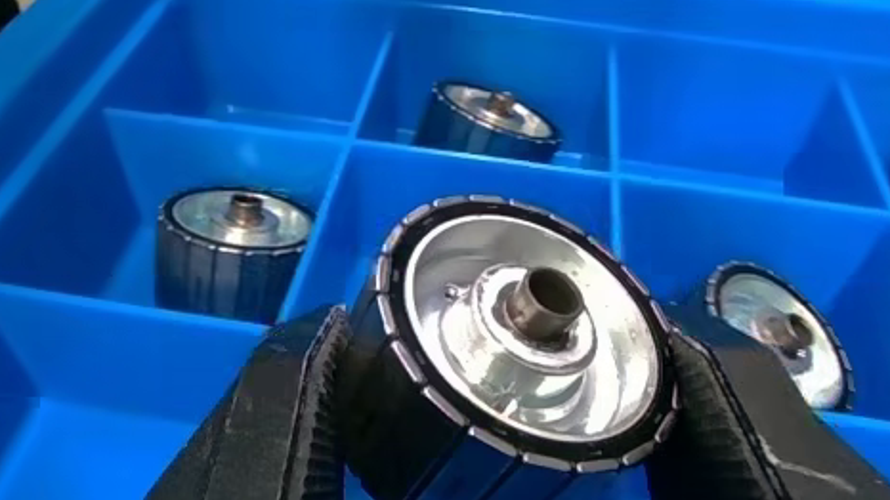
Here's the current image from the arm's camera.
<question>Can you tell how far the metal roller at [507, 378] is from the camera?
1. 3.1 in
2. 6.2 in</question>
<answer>1</answer>
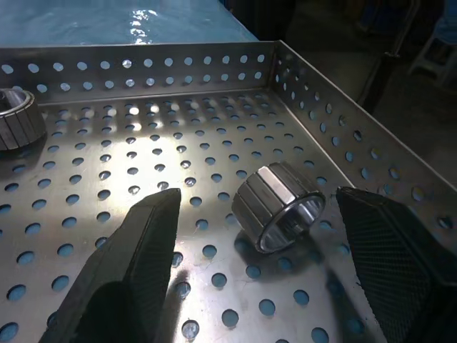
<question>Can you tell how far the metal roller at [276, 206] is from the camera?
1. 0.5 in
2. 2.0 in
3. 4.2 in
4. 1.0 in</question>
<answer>3</answer>
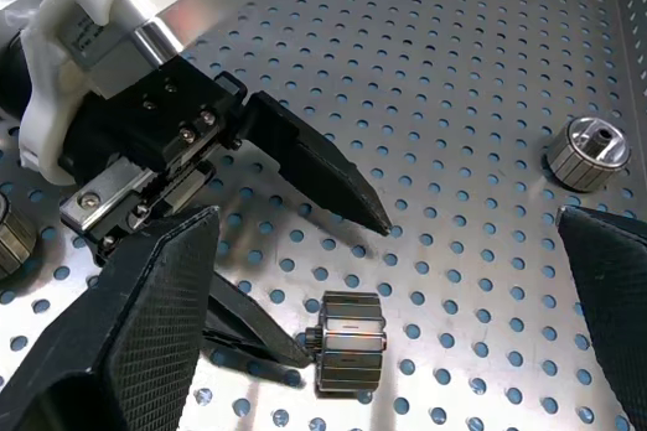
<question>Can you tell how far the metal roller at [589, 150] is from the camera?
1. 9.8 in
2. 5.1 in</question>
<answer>1</answer>
